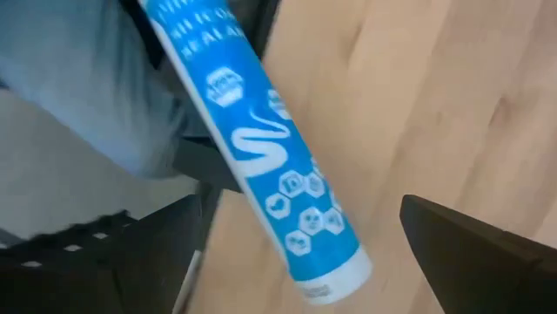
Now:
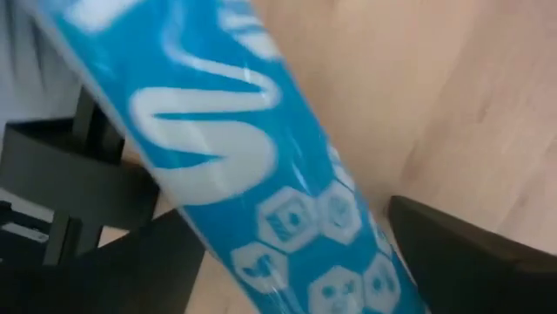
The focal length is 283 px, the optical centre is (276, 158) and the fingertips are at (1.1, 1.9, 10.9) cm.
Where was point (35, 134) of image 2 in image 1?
[196, 141]
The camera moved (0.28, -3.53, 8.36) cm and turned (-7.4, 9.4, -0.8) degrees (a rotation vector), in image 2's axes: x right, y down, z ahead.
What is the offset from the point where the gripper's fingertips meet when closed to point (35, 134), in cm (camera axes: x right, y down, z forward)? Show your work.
Same point in image 1: (196, 141)
Lens distortion: small
With the camera's turn undone = (196, 141) rotated by (7.4, -9.4, 0.8) degrees = (141, 100)
Disparity in x = 141 - 35 = 106 px
Pixels from centre = 141 - 276 = -135 px
Depth = (focal length * move right - pixels from centre * move ahead) / disparity = (283 * 0.28 - (-135) * 8.36) / 106 = (79.24 - (-1128.6)) / 106 = 1207.84 / 106 = 11.4 cm
Right of the camera: about -9.9 cm
Down from the camera: about -1.0 cm
From the fingertips = (right, down, depth) - fingertips = (-9.9, -1.0, 11.4) - (1.1, 1.9, 10.9) = (-11.0, -2.9, 0.5) cm
Would closing now pinch that exact spot? no
